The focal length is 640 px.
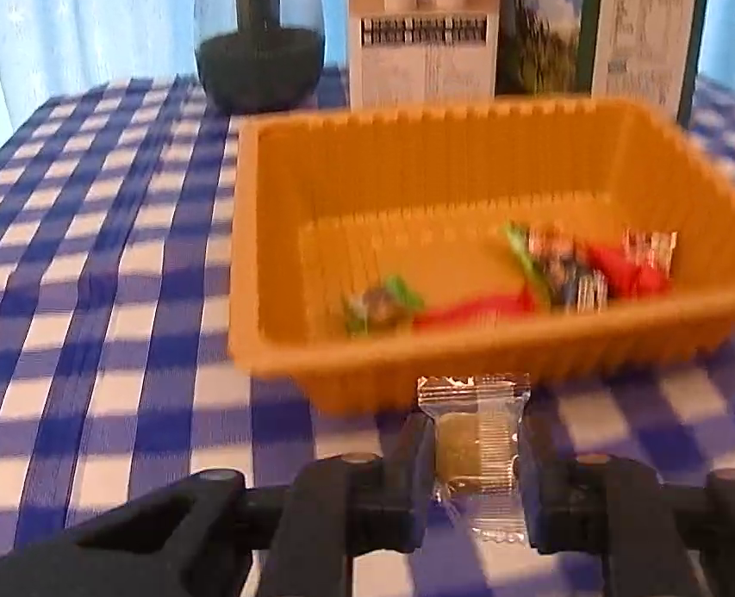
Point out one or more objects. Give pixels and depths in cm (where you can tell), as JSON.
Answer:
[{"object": "white box", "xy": [424, 5], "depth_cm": 51.1}, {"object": "orange tray", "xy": [523, 345], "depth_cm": 25.9}, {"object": "clear-wrapped biscuit", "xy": [476, 449]}, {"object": "dark glass jar", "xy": [260, 22]}]

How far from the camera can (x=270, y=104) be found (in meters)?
0.58

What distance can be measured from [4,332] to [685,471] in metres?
0.37

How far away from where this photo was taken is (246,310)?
25.2cm

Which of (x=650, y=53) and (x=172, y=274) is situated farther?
(x=650, y=53)

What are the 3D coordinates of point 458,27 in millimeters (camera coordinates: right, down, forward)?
(74, -237, 524)

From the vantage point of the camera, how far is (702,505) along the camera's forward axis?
3.30 inches

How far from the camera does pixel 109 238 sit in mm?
411

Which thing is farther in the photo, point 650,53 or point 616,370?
point 650,53

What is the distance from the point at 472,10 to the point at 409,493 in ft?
1.67

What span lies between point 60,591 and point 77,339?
0.30 metres

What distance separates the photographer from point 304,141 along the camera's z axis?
387mm

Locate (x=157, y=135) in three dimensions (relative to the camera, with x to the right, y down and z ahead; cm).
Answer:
(-19.5, -14.4, 55.3)

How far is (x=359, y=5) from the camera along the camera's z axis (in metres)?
0.51

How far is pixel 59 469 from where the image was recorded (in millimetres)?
266

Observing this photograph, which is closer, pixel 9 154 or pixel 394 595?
pixel 394 595

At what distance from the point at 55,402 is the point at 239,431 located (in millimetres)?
103

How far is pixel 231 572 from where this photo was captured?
8.5cm
